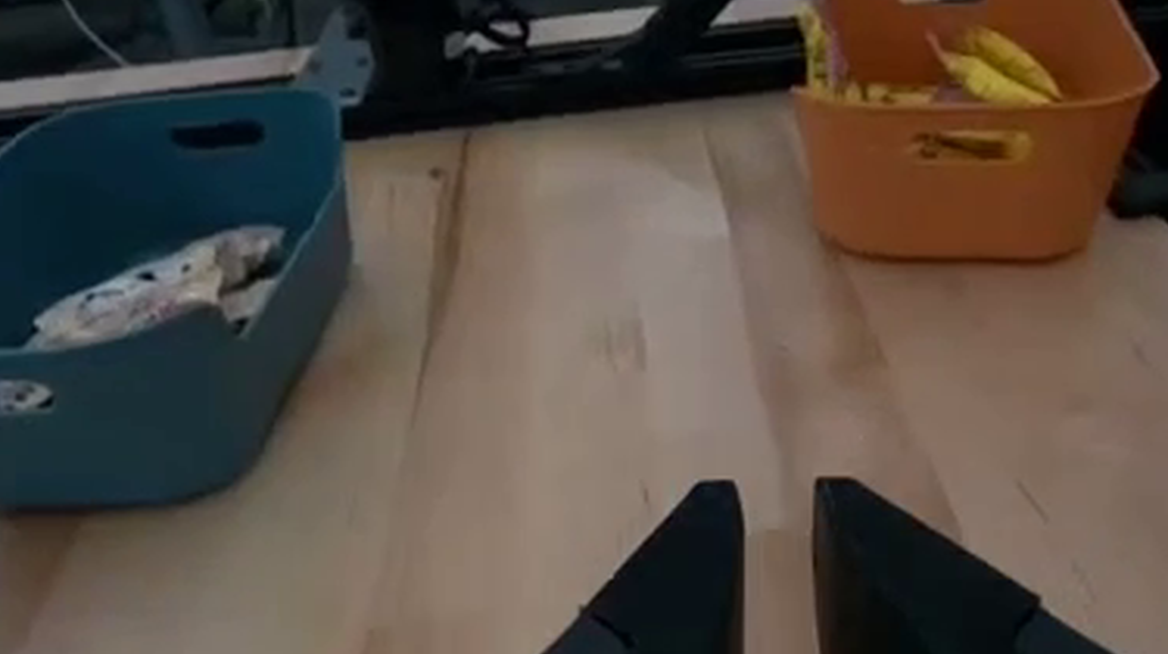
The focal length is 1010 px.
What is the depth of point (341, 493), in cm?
35.6
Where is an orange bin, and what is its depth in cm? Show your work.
Position in the image: (992, 197)
Edges: (795, 107), (1141, 107)
Size in the image = 1141 - 795 = 346 px
Physical size ~ 13.2 cm
Distance = focal length * physical size / size in the image = 1010 * 13.2 / 346 = 38.5 cm
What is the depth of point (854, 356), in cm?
39.5
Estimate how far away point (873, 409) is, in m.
0.368
